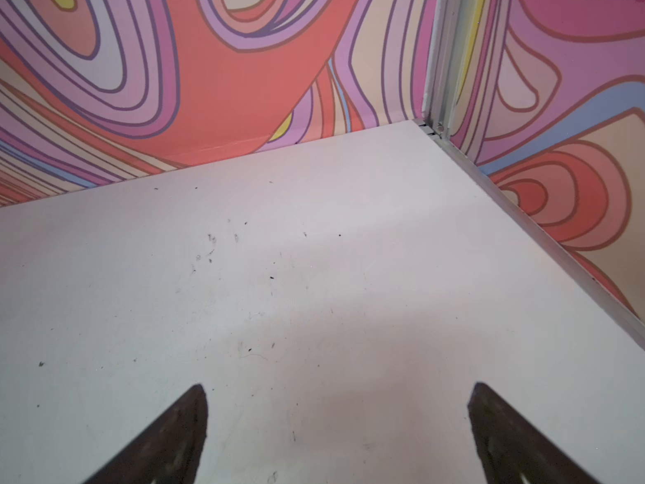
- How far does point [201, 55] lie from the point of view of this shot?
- Roughly 36.1 cm
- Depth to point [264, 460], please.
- Roughly 16.6 cm
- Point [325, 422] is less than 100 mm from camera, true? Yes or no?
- No
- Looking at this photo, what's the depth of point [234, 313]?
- Roughly 23.6 cm
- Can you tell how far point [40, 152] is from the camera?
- Roughly 39.5 cm
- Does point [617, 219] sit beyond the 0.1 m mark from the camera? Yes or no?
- Yes
